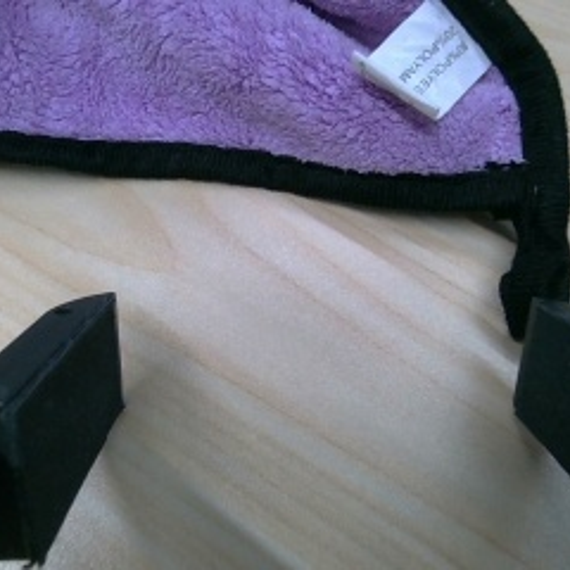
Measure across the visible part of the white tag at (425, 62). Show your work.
Actual size ≈ 1.7 cm
Endpoints: (394, 30), (459, 96)
Size in pixels = √((459 - 394)² + (96 - 30)²) = 93 px
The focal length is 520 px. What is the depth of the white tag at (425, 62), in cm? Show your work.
Distance from the camera = focal length · actual size / size in pixels = 520 · 1.7 / 93 = 9.5 cm
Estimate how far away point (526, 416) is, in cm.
9.5
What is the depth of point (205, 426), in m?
0.100
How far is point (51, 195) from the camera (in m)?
0.126
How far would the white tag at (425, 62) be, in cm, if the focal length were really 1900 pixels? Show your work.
Distance from the camera = focal length · actual size / size in pixels = 1900 · 1.7 / 93 = 34.7 cm
